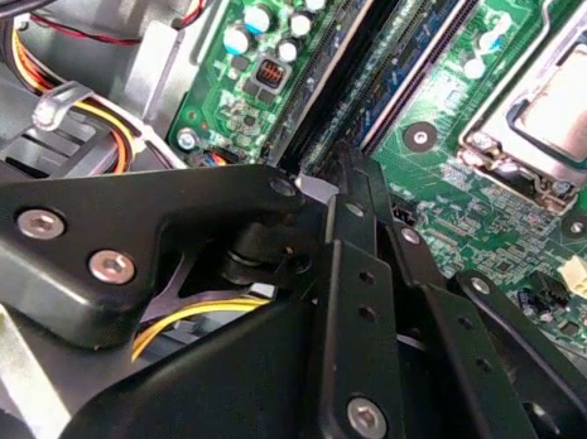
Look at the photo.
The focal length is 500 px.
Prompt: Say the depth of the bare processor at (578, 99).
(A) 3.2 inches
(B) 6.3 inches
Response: B

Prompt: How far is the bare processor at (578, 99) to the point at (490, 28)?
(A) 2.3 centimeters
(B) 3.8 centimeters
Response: B

